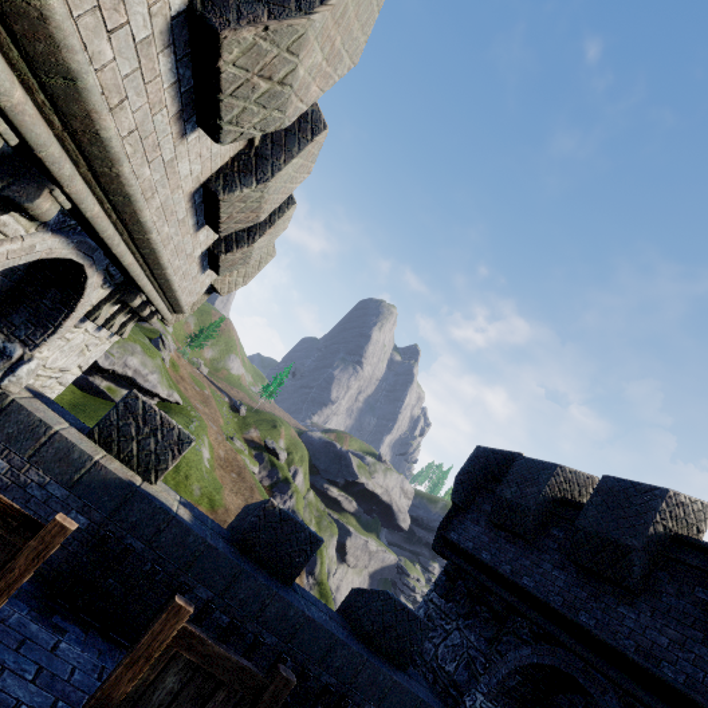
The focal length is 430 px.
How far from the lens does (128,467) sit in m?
7.22

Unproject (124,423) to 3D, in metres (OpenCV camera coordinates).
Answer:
(-3.75, 1.14, 7.25)

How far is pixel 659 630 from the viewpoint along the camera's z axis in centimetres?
620

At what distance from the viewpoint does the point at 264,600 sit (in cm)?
707

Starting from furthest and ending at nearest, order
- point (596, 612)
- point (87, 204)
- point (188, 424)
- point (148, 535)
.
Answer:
point (188, 424) > point (596, 612) > point (148, 535) > point (87, 204)

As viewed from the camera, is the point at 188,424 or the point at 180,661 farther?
the point at 188,424

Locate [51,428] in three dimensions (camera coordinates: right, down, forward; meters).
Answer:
(-4.33, 1.07, 6.42)

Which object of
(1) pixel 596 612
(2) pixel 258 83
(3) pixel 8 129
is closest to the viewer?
(3) pixel 8 129

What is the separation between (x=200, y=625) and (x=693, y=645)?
712 centimetres

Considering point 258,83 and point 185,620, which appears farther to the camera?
point 258,83

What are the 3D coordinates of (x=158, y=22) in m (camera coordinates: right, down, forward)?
(-1.20, -2.05, 2.73)

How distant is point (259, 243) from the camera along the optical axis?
803 centimetres

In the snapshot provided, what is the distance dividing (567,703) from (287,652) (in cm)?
544

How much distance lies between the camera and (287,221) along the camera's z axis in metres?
8.76

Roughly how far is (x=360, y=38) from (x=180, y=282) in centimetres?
532

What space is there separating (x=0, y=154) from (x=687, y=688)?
9.41 metres

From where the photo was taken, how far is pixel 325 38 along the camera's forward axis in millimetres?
3423

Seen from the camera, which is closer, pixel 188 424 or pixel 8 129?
pixel 8 129

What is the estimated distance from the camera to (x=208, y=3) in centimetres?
282

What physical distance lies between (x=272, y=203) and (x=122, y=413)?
421 centimetres

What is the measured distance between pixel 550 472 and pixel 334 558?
6581 centimetres

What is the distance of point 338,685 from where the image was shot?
24.0ft

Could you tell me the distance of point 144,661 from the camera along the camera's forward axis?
3.10 meters
